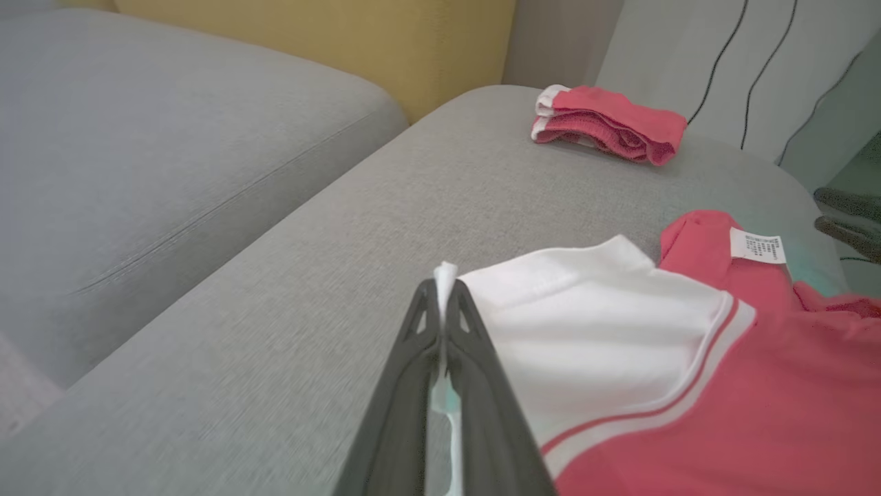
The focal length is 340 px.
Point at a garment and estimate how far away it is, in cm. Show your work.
Position in the image: (588, 116)
Opposite edges: (536, 109), (681, 137)
Size in the image = √((681 - 536)² + (137 - 109)²) = 148 px
True size ≈ 15.7 cm
Distance from the camera = focal length × true size / size in the image = 340 × 15.7 / 148 = 36.1 cm
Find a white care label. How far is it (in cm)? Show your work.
Position in the image: (754, 246)
Opposite edges: (731, 242), (783, 250)
Size in the image = √((783 - 731)² + (250 - 242)²) = 53 px
True size ≈ 3.4 cm
Distance from the camera = focal length × true size / size in the image = 340 × 3.4 / 53 = 21.8 cm
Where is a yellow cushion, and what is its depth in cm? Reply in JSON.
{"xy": [423, 47], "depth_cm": 53.8}
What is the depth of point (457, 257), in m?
0.243
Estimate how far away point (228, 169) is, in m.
0.365
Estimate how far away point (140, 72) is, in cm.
47.2
